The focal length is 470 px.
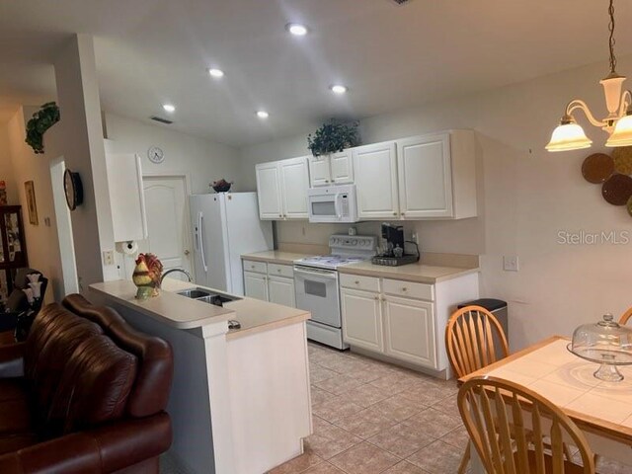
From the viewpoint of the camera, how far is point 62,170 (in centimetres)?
542

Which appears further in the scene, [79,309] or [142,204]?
[142,204]

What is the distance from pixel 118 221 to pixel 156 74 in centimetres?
137

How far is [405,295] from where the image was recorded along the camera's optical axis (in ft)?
12.9

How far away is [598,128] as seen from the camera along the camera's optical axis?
3162 mm

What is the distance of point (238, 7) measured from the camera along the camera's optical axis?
9.17 feet

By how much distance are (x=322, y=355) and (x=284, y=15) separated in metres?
3.08

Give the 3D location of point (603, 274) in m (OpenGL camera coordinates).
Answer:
(2.01, -0.26, -3.27)

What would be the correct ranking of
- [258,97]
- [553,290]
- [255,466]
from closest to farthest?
[255,466] → [553,290] → [258,97]

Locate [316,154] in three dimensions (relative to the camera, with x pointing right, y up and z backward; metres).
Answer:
(0.01, 0.86, -4.90)

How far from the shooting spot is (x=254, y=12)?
284 centimetres

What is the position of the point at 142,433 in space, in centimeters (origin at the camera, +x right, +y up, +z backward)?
(-77, -87, -207)

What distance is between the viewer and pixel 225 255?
5.74m

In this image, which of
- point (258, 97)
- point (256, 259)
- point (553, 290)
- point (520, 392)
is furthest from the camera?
point (256, 259)

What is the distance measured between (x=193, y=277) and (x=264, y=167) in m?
1.90

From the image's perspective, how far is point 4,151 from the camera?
7.21 m

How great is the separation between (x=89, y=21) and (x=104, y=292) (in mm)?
1888

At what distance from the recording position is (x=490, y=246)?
393 centimetres

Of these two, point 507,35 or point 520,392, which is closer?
point 520,392

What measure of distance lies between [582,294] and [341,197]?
225cm

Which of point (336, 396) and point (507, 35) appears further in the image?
point (336, 396)

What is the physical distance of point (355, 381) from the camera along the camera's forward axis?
3.95m

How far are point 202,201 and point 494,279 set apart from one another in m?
3.67
